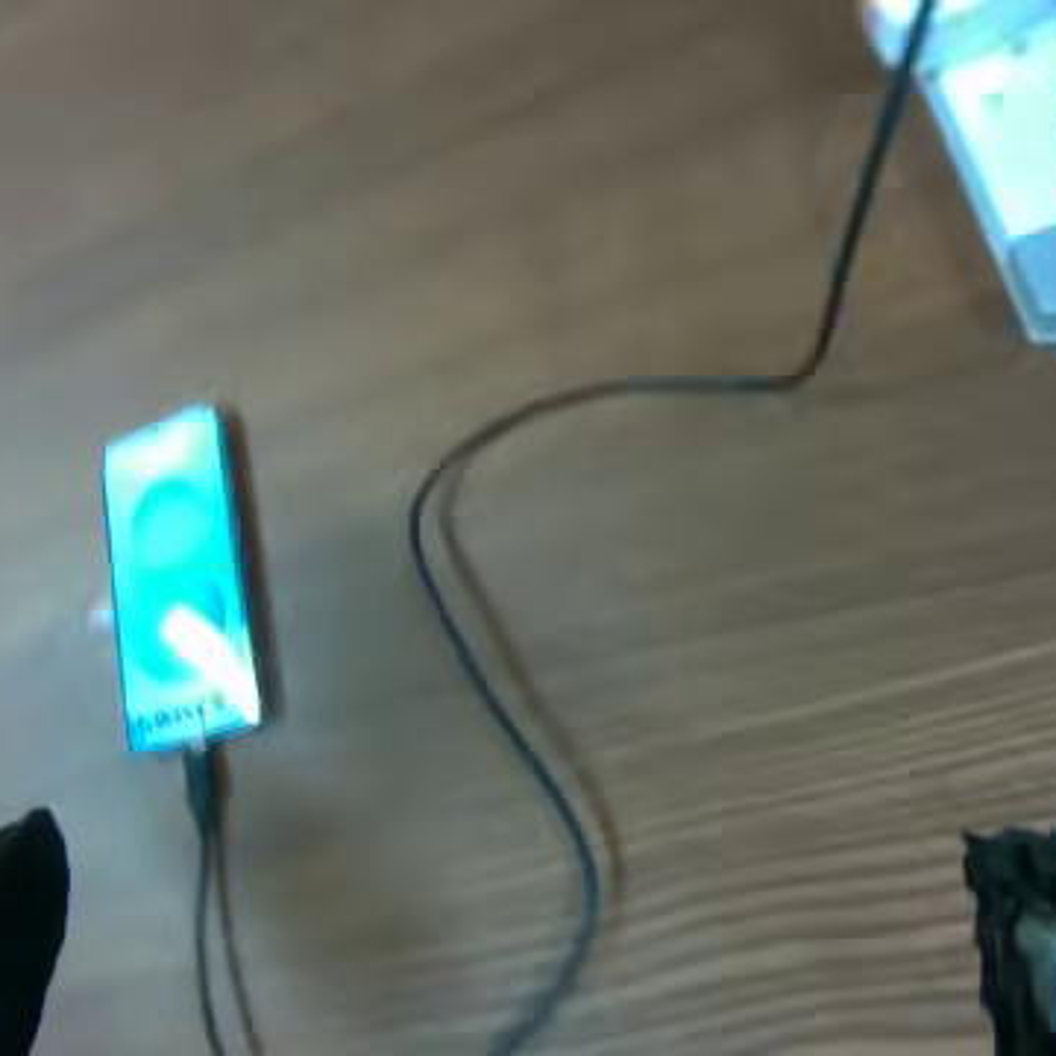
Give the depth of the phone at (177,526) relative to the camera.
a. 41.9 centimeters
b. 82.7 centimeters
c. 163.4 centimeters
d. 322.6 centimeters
a

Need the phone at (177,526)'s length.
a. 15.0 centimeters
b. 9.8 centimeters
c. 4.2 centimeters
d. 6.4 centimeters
a

